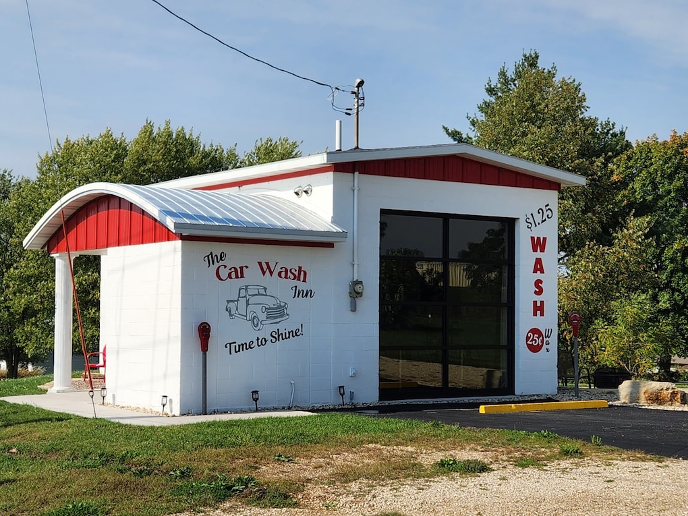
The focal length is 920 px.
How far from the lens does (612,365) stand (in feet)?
75.5

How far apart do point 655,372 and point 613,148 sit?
10.1 m

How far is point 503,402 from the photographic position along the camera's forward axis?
17101mm

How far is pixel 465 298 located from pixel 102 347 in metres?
8.62

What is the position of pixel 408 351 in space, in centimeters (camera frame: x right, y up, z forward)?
(120, -174, 1714)

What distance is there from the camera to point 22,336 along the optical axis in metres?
37.5

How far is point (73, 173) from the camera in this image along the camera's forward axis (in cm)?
3652

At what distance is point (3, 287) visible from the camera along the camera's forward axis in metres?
40.4

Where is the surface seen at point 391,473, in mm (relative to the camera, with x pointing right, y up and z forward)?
(480, -2179, 9311)

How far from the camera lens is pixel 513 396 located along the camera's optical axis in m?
18.1

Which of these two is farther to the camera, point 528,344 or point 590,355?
point 590,355

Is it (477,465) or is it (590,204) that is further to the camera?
(590,204)

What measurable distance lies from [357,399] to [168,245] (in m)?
4.44

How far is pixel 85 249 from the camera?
685 inches

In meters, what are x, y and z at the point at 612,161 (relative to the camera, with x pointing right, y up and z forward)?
(11.71, 4.20, 40.31)

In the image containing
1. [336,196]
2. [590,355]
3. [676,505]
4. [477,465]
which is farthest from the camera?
[590,355]

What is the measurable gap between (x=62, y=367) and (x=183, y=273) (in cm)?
573

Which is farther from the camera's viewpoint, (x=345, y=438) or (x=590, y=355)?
(x=590, y=355)

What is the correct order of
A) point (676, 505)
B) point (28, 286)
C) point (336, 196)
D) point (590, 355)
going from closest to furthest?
point (676, 505), point (336, 196), point (590, 355), point (28, 286)

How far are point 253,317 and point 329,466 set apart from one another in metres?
5.70

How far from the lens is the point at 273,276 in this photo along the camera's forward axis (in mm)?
15354

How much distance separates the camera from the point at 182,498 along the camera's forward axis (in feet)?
27.0

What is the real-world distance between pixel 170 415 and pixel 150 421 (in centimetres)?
127
